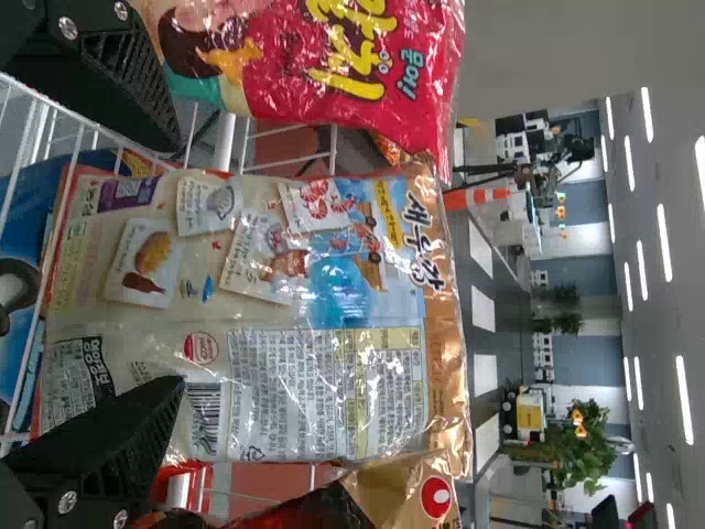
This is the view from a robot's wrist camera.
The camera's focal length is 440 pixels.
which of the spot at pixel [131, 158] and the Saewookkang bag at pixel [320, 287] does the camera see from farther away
the spot at pixel [131, 158]

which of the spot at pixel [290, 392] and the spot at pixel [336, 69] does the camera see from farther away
the spot at pixel [336, 69]

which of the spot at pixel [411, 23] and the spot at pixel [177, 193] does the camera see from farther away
the spot at pixel [411, 23]

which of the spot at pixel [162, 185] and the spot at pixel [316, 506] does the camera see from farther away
the spot at pixel [162, 185]

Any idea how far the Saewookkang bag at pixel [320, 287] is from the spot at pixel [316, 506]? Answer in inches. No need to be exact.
Close to 4in.

